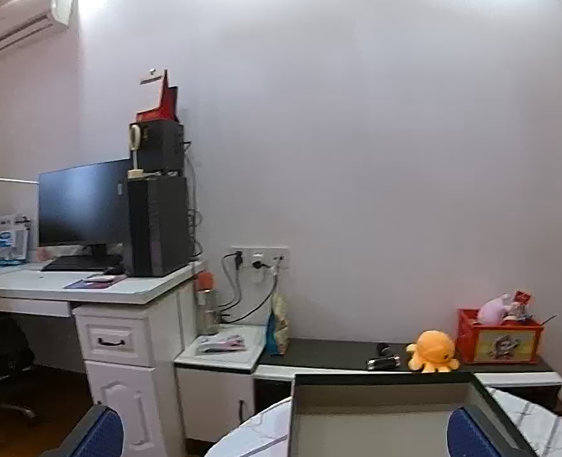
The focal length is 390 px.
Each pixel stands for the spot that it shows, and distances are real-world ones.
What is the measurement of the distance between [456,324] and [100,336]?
55.67 inches

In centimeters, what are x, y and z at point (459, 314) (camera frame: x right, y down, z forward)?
(75.5, 34.1, 150.8)

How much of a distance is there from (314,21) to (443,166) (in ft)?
2.681

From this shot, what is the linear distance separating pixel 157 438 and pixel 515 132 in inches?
74.33

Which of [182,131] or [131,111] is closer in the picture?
[182,131]

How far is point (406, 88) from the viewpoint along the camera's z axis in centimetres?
150.5

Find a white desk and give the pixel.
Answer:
[67, 297]

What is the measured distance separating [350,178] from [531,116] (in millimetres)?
875

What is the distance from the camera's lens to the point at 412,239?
5.071 ft

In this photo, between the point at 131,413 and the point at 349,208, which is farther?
the point at 349,208

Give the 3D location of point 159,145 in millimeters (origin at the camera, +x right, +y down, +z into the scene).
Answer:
(-448, -322, 1399)

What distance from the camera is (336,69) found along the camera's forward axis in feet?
5.066

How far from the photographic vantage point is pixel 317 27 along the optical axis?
1.541 m

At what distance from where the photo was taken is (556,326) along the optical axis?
1449 millimetres

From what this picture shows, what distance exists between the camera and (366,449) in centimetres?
42.7

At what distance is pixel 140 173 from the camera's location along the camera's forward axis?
1.365 meters

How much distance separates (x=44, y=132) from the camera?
179.9 centimetres

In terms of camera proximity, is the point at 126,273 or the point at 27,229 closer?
the point at 126,273
